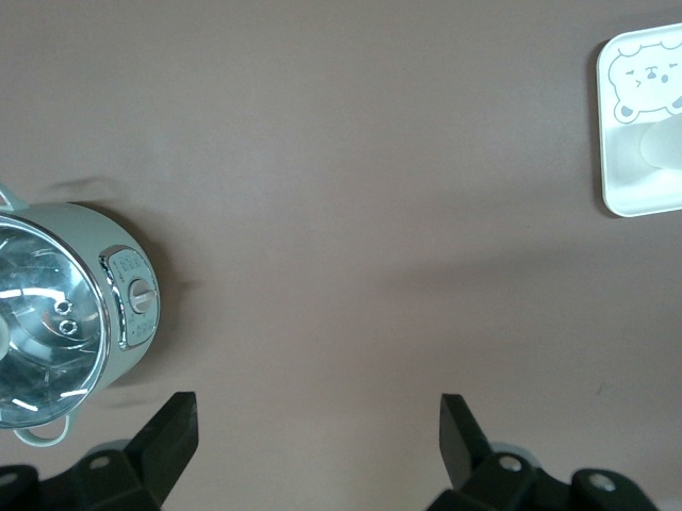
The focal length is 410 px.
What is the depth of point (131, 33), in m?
0.512
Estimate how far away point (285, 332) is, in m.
0.573
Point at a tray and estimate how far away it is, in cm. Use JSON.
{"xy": [638, 196], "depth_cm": 52.6}
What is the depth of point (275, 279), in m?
0.561
